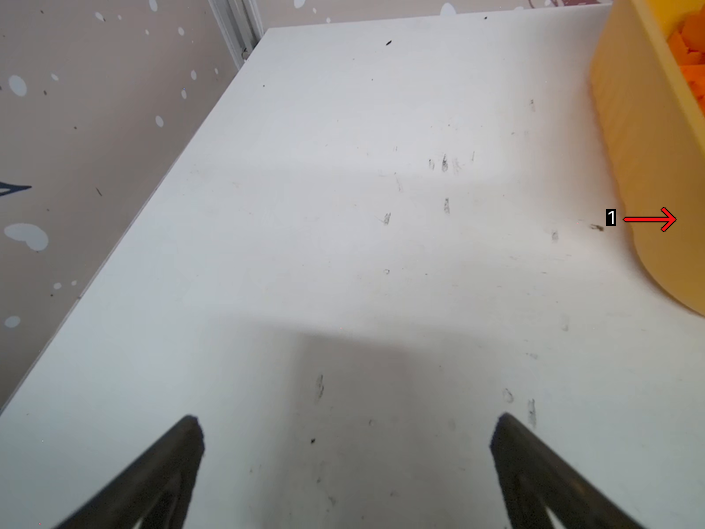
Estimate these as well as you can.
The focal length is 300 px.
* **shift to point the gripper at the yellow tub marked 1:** right by 0.146 meters; up by 0.043 meters
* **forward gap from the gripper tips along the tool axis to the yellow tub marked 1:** 0.060 meters
